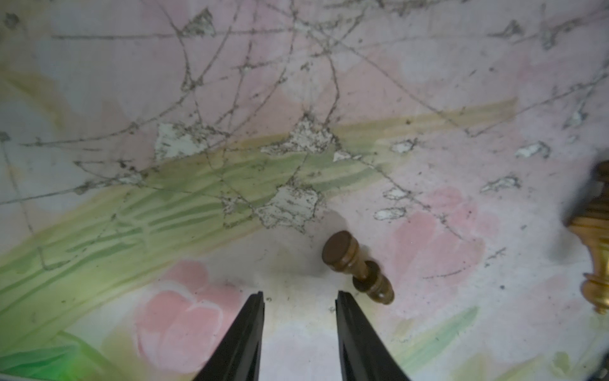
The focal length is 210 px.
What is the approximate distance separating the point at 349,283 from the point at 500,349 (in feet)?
0.388

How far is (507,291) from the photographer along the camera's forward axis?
0.125 metres

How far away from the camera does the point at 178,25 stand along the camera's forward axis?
0.248 feet

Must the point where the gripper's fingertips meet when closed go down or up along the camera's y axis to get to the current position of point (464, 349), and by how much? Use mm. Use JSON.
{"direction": "down", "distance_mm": 46}

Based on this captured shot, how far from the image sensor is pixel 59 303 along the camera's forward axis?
0.329ft

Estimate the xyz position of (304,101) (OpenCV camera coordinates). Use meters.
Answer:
(0.001, -0.032, 0.086)

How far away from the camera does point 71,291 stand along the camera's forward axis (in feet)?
0.325

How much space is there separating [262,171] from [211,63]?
4.3 cm

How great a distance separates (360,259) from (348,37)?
8.7 centimetres

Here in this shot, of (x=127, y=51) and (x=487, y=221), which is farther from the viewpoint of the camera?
(x=487, y=221)

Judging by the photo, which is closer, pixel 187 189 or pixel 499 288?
pixel 187 189

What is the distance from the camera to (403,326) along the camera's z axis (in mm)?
124

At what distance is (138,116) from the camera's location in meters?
0.082

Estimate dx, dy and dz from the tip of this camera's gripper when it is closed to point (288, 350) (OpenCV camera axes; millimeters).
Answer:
(-7, 37, 26)

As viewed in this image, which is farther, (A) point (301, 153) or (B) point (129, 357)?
(B) point (129, 357)

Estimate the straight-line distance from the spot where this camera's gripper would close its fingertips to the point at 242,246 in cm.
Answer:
3.7

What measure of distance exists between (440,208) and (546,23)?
8.1 cm

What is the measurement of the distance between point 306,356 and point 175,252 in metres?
0.092

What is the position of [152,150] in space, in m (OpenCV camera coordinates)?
(-0.060, -0.013, 0.086)

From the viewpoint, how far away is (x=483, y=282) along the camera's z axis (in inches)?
4.76

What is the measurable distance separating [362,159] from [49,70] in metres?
0.122

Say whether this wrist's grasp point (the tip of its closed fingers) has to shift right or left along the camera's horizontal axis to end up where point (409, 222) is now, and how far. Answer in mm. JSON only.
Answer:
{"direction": "right", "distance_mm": 54}

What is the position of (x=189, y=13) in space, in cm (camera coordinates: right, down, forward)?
(-3.9, -5.7, 7.5)

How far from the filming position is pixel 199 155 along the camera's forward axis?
8.8 cm

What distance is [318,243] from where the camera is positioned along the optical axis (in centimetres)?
10.4
